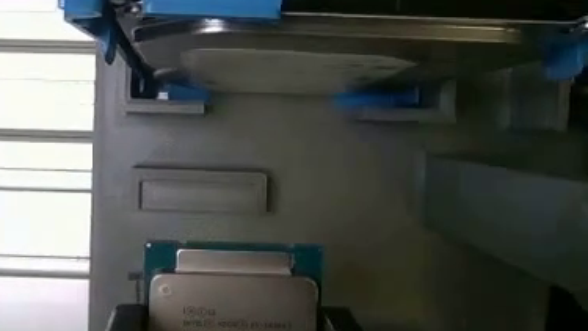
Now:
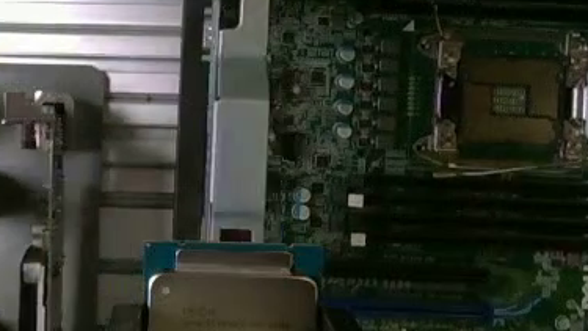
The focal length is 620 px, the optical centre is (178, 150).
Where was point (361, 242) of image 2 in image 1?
out of view
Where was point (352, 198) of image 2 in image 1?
out of view
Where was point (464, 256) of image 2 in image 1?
out of view
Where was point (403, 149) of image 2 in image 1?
out of view
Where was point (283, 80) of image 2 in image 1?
out of view
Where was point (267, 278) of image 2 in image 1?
moved
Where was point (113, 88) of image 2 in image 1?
out of view
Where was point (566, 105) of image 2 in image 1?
out of view
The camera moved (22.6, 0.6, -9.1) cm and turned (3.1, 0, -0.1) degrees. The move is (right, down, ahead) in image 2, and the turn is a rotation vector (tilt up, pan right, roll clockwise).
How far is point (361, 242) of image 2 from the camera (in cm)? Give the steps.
In image 1: out of view, so can't triangulate
Depth by eye ≈ 33.4 cm
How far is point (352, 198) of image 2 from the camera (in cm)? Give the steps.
In image 1: out of view, so can't triangulate
Depth by eye ≈ 32.3 cm
